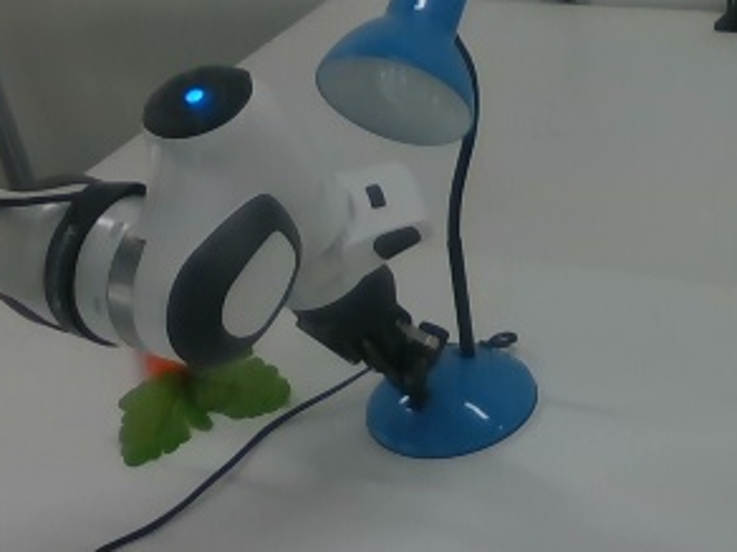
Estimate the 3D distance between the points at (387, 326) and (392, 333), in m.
0.008
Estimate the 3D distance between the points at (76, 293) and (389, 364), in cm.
27.2
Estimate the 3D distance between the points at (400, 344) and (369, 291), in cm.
6.4
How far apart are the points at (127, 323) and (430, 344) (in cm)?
25.4
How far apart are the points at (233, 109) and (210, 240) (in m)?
0.079
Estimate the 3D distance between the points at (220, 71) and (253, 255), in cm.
11.8
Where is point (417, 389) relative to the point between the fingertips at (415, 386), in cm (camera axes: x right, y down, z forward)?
0.4, 0.1, -1.8
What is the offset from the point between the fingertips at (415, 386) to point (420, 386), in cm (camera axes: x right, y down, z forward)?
0.6, -0.1, -2.5
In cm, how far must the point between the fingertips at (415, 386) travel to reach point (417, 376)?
6.2
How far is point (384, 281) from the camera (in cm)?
108.3
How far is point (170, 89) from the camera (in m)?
0.936
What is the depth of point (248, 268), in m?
0.921
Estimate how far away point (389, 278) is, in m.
1.094
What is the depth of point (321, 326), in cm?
107.4
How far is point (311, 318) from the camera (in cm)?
106.8
